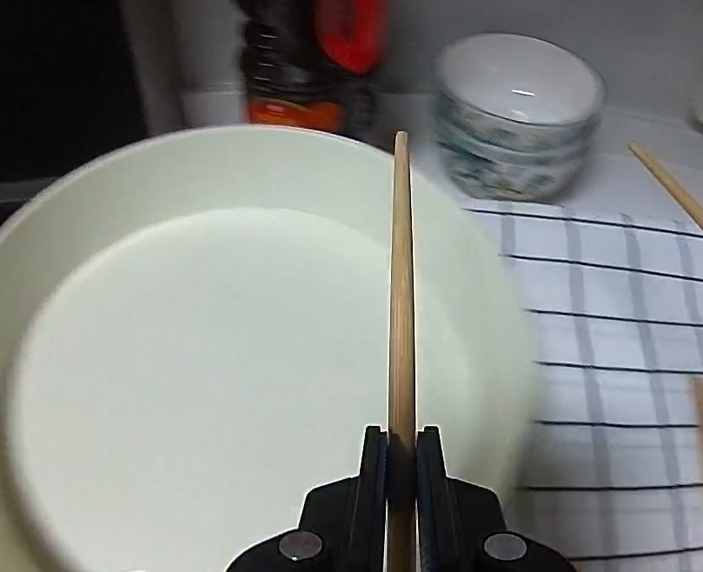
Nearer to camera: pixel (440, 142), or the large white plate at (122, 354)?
The large white plate at (122, 354) is closer to the camera.

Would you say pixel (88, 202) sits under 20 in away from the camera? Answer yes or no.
Yes.

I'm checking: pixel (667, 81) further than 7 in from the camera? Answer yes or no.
Yes.

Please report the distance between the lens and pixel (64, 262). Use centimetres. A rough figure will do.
Pixel (64, 262) sits about 30 cm away.

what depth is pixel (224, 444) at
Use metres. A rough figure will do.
0.24 m, roughly.

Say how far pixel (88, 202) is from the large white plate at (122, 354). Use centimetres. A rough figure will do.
They're about 10 cm apart.

